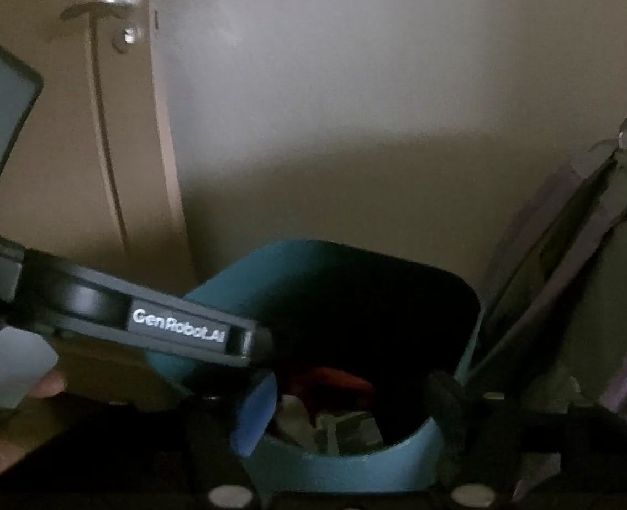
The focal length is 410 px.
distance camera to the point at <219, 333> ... 14 centimeters
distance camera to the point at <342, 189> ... 65 centimeters
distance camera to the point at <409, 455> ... 21 centimeters
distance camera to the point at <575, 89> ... 43 centimeters
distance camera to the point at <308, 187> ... 68 centimeters
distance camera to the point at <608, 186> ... 32 centimeters
